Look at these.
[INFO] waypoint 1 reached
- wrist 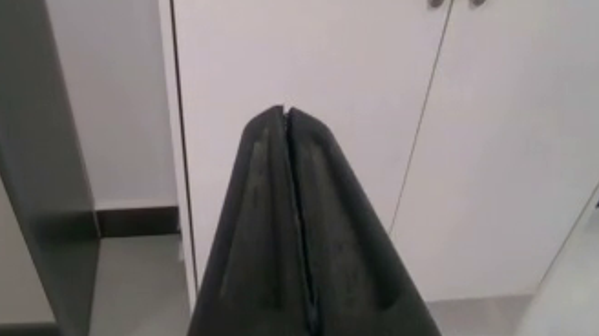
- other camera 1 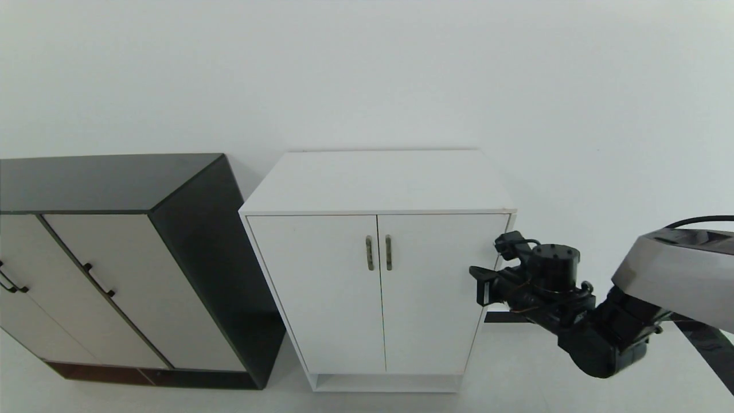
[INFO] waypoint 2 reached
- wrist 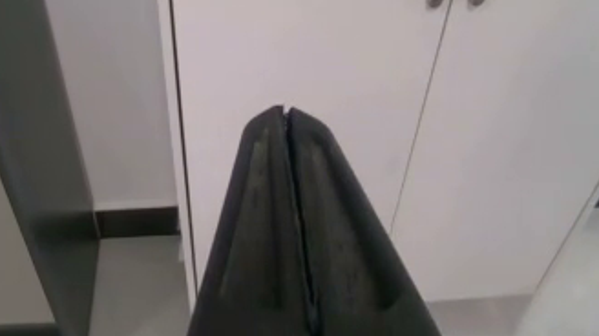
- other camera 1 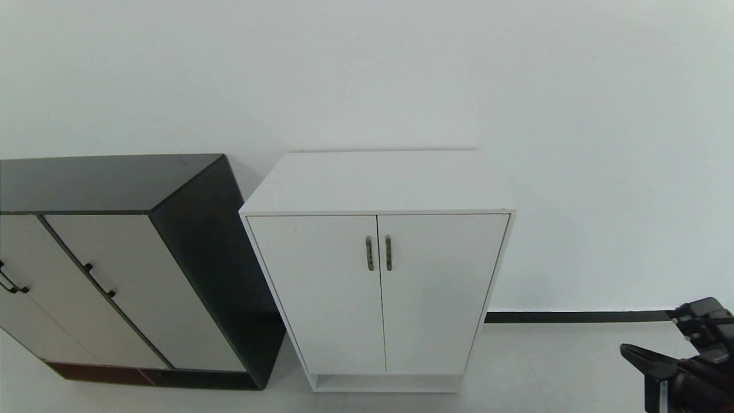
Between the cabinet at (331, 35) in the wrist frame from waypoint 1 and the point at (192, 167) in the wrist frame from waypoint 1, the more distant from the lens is the point at (192, 167) in the wrist frame from waypoint 1.
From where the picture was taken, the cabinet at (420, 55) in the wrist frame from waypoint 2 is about 21.8 inches away.
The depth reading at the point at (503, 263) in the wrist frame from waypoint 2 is 32.0 inches.
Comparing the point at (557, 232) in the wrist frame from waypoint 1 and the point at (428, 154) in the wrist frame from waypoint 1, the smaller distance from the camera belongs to the point at (428, 154) in the wrist frame from waypoint 1.
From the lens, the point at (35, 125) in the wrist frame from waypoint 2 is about 26.5 inches away.
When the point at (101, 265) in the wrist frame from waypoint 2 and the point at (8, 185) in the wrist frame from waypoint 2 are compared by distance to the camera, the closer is the point at (8, 185) in the wrist frame from waypoint 2.
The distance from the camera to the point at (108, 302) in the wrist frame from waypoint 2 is 36.9 inches.
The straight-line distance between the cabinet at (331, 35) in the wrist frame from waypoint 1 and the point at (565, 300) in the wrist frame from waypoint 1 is 28.2 inches.
